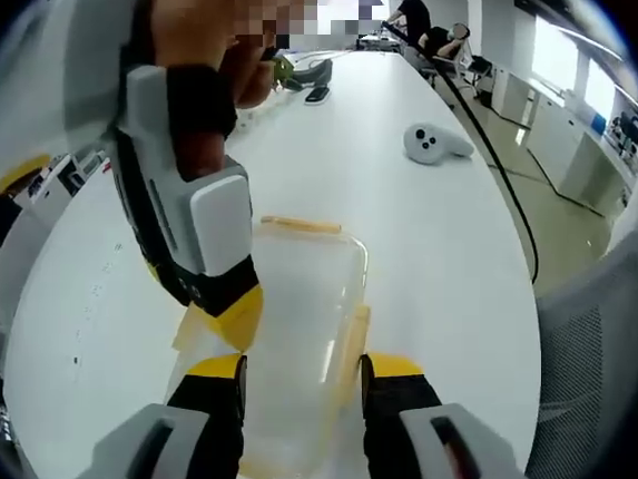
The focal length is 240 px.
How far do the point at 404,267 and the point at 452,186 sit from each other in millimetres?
165

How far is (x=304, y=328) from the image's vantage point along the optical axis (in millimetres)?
200

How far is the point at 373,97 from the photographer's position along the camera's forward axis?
52.1cm

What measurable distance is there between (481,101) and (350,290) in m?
3.651

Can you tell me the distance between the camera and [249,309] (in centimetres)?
9.9

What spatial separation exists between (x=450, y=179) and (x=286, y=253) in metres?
0.260

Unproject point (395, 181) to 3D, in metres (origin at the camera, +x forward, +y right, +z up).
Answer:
(0.309, 0.107, 0.082)

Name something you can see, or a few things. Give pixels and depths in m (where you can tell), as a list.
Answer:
- white controller (435, 144): 0.308 m
- clear plastic food container (303, 299)
- office chair (598, 343)
- black cable (506, 178)
- white table (440, 265): 0.224 m

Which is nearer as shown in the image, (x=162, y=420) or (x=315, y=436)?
(x=162, y=420)

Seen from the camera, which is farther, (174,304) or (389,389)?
(174,304)

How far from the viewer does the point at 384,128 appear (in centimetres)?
40.6

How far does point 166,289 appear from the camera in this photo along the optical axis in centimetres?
12.3

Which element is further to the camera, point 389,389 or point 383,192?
point 383,192

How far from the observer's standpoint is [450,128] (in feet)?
1.336

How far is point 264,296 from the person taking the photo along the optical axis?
0.223 m

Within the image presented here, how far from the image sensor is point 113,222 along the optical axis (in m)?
0.336

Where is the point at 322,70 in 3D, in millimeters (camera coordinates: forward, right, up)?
(558, 13, 492)

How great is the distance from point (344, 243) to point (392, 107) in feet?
1.351
